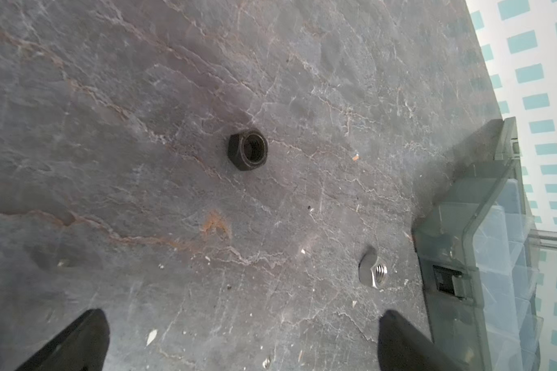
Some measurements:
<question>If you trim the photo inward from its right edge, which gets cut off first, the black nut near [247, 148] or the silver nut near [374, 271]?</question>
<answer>the silver nut</answer>
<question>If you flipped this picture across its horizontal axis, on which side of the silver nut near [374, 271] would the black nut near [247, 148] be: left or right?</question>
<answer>left</answer>
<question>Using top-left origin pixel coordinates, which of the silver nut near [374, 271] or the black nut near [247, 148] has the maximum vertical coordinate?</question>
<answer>the silver nut</answer>
